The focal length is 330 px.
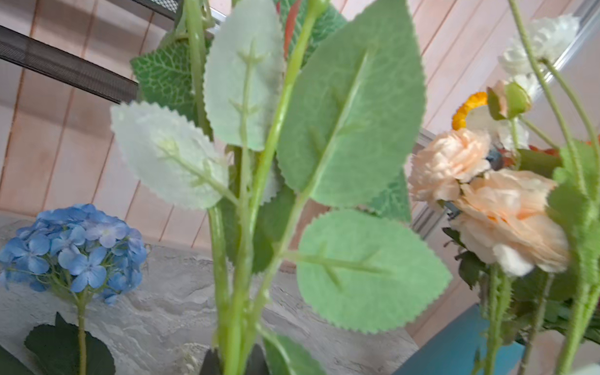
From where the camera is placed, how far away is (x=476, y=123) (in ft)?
1.092

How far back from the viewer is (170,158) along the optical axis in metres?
0.074

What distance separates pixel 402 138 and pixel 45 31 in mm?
512

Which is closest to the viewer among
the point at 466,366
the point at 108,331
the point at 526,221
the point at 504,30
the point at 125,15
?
the point at 526,221

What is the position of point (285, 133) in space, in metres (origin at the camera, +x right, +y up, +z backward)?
(-0.004, 0.013, -0.082)

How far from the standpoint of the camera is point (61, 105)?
427 millimetres

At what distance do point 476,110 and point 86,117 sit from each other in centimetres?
50.3

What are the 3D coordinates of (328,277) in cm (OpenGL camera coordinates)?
(0.6, -2.1, -8.7)

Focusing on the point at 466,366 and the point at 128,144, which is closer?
the point at 128,144

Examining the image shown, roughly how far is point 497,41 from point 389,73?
2.662ft

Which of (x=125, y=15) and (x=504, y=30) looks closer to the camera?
(x=125, y=15)

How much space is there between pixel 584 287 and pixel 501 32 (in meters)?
0.630

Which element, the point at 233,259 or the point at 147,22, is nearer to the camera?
the point at 233,259

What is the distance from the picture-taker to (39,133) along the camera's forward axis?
427 mm

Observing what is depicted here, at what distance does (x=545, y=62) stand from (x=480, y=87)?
0.549 m

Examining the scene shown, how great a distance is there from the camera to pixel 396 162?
0.258ft

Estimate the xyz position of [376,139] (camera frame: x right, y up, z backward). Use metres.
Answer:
(0.016, 0.010, -0.078)

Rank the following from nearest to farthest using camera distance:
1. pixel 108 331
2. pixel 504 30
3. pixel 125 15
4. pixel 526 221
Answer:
pixel 526 221 < pixel 108 331 < pixel 125 15 < pixel 504 30

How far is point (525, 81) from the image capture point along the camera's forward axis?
0.309 m

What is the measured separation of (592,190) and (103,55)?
541 millimetres

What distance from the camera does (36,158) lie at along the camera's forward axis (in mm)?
439

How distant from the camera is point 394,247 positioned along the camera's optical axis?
0.291 ft

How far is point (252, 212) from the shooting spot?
84 millimetres
